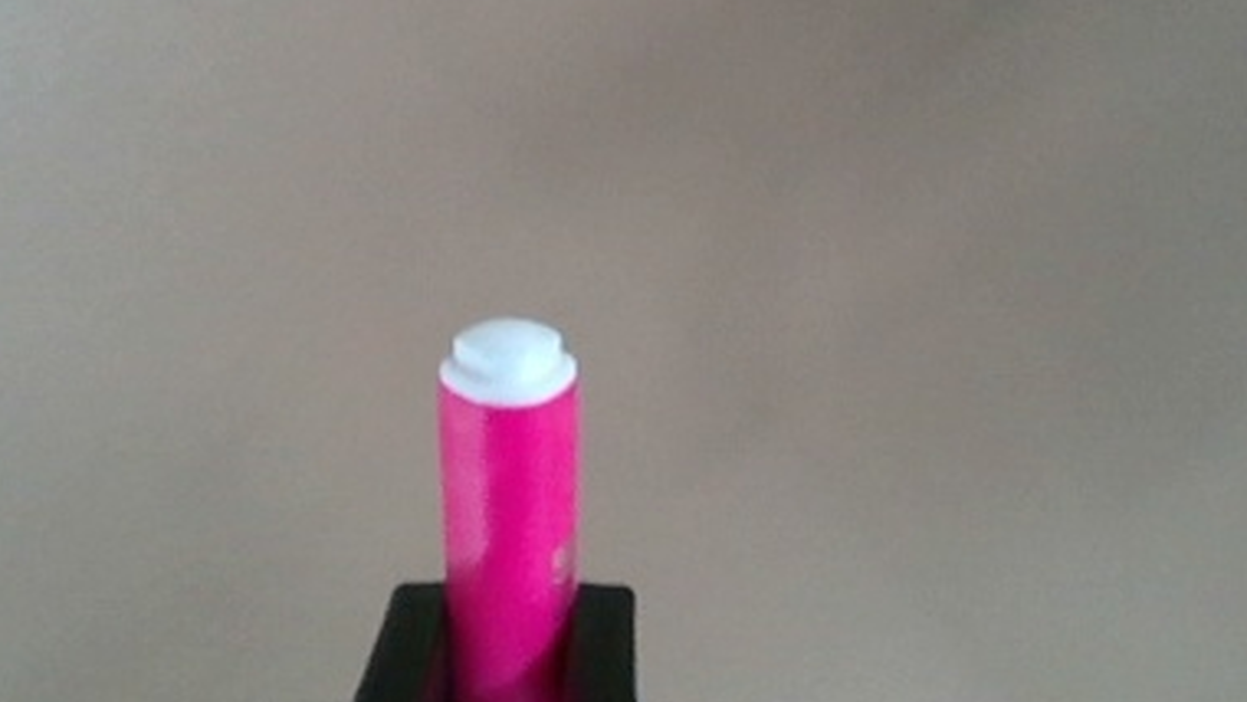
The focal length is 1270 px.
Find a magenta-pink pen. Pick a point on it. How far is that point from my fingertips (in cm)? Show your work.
Where the fingertips would meet: at (518, 664), depth ≈ 16.4 cm
Magenta-pink pen: at (510, 378), depth ≈ 13.2 cm
Ahead = object depth − fingertip depth = 13.2 − 16.4 = -3.2 cm
Right of the fingertips ≈ 0.1 cm
Down from the fingertips ≈ -4.1 cm
Straight-line distance = √(ahead² + right² + down²) = √((-3.2)² + 0.1² + (-4.1)²) = 5.2 cm
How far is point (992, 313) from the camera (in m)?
0.399
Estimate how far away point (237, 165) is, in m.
0.348
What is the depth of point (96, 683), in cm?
39.2
